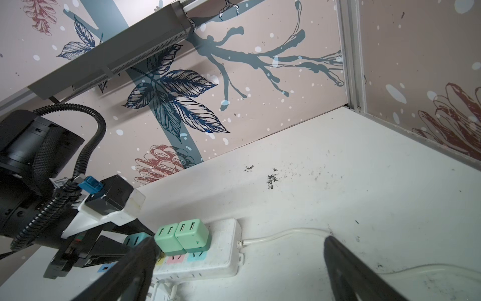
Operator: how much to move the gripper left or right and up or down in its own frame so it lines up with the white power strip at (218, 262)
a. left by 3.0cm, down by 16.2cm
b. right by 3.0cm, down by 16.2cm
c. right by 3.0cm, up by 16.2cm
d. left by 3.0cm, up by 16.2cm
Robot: a
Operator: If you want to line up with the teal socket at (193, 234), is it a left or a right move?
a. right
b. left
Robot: b
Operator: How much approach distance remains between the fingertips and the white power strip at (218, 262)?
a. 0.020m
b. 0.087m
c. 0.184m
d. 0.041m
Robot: b
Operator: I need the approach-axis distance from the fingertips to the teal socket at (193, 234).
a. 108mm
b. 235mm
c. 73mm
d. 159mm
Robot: a
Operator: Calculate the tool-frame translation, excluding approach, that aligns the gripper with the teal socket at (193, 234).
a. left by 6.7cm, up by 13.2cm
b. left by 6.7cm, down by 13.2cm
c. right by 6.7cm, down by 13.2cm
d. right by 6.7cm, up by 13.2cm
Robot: b
